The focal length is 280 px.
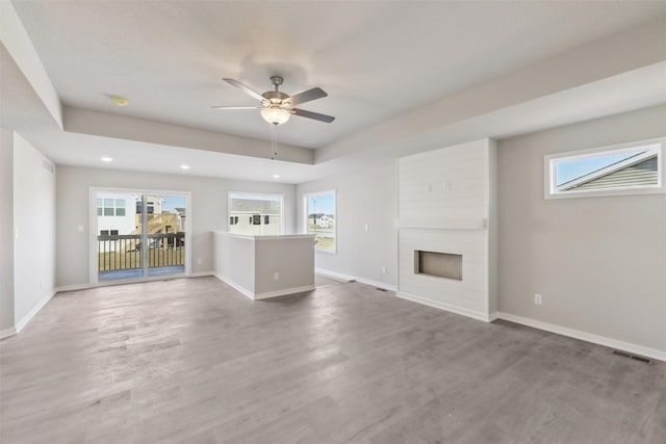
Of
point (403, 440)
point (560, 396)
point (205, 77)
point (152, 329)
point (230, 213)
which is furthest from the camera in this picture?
point (230, 213)

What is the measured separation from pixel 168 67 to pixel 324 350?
10.3 feet

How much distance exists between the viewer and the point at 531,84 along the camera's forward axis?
262cm

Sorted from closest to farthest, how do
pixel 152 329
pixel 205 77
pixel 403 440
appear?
pixel 403 440
pixel 205 77
pixel 152 329

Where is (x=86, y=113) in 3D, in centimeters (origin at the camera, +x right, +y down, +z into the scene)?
(-313, -138, 357)

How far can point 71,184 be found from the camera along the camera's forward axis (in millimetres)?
5621

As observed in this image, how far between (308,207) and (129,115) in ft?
16.4

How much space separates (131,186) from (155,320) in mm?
3818

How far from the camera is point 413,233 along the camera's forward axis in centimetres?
484

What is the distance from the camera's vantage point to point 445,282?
4.36 meters

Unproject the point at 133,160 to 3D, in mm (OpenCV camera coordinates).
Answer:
(-3673, -1132, 5172)

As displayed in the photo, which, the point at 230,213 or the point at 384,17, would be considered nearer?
the point at 384,17

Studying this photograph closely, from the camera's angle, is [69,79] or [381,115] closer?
[69,79]

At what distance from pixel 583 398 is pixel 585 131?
283 centimetres

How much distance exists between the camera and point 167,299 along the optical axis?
15.8 feet

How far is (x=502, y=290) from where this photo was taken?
13.1ft

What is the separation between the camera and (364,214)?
6.14m

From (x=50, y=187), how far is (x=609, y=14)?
7742 millimetres

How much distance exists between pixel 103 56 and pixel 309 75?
1.79 metres

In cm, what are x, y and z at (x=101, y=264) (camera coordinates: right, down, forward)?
(-496, 91, 602)

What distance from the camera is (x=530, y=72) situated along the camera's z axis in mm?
2615

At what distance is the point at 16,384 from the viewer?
7.67 feet

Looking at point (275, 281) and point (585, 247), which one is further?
point (275, 281)
